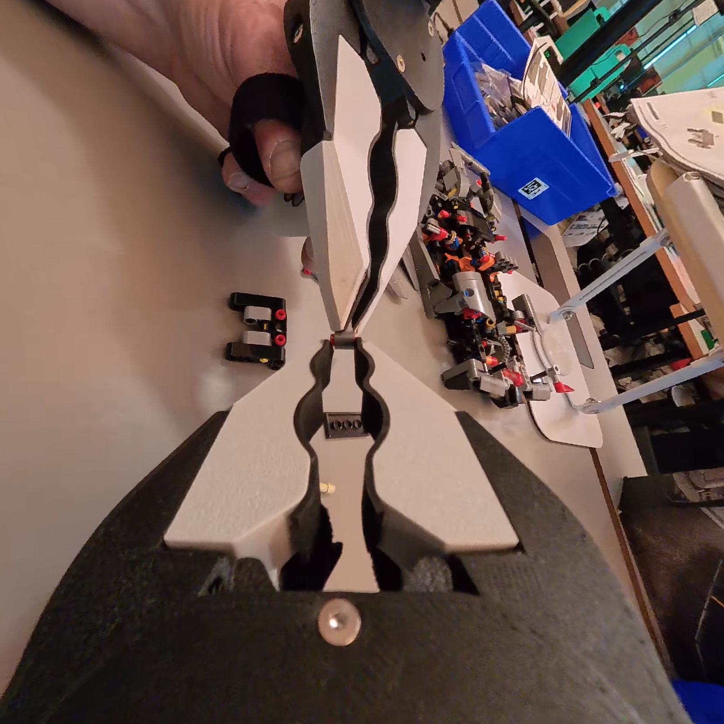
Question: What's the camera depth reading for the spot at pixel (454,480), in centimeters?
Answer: Somewhere near 8 cm.

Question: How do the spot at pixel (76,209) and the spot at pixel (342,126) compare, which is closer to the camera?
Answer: The closer one is the spot at pixel (342,126).

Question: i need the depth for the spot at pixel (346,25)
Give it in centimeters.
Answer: 13 cm from the camera.

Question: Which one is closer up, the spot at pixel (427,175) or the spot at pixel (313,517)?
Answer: It's the spot at pixel (313,517).

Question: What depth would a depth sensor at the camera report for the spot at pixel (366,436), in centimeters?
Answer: Somewhere near 22 cm.

